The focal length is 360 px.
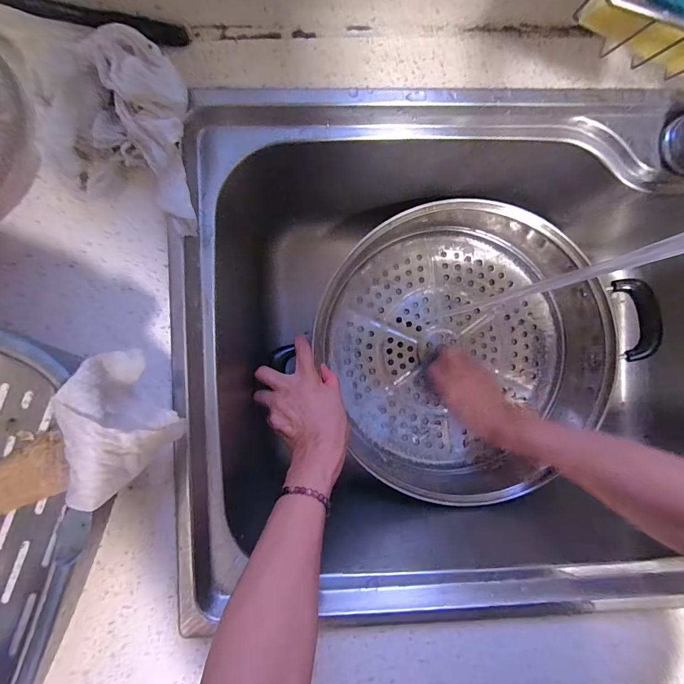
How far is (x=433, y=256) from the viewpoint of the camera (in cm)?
52.2

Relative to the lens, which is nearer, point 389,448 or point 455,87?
point 455,87

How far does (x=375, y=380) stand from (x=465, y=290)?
0.604 feet

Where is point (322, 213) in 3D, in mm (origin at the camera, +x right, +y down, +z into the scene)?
(-27, -175, 493)

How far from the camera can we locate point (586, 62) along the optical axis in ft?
1.025

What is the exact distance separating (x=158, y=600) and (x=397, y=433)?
33.0cm

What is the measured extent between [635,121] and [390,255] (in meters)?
0.285

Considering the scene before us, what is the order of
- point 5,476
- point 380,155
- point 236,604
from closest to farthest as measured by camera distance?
point 236,604 < point 5,476 < point 380,155

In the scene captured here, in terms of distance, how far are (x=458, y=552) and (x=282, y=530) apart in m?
0.282

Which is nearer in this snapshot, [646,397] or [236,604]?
[236,604]

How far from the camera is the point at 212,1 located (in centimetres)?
28.6

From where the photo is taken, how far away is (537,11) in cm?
29.7

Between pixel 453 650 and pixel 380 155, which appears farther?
pixel 380 155

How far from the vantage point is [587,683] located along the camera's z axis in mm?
324

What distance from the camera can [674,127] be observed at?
1.021ft

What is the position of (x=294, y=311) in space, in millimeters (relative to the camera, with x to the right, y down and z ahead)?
(-66, -42, 499)

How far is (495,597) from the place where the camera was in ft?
1.050

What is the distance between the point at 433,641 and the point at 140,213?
43.9 cm

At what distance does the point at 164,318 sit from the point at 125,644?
276 millimetres

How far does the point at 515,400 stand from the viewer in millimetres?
521

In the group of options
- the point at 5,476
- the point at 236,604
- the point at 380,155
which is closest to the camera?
the point at 236,604

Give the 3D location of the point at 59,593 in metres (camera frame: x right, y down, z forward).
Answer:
(-0.157, 0.140, 0.201)

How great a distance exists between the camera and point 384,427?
51.9 cm
